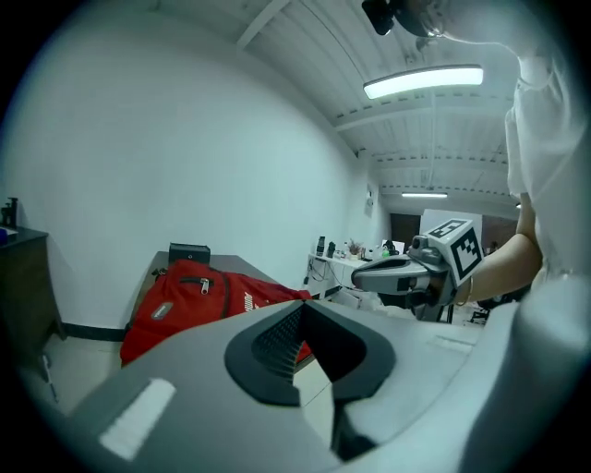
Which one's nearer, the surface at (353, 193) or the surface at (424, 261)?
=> surface at (424, 261)
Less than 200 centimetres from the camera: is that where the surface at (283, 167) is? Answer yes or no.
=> Yes.
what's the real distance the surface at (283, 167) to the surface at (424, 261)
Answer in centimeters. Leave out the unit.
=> 140
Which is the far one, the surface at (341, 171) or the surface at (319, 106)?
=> surface at (341, 171)
